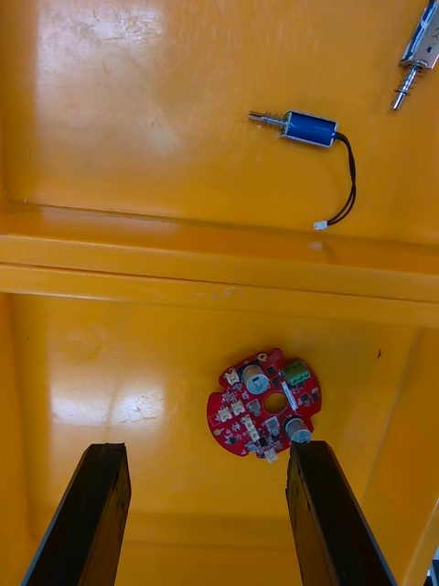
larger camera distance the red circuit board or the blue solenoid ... The red circuit board
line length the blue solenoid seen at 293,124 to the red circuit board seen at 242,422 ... 21.1 centimetres
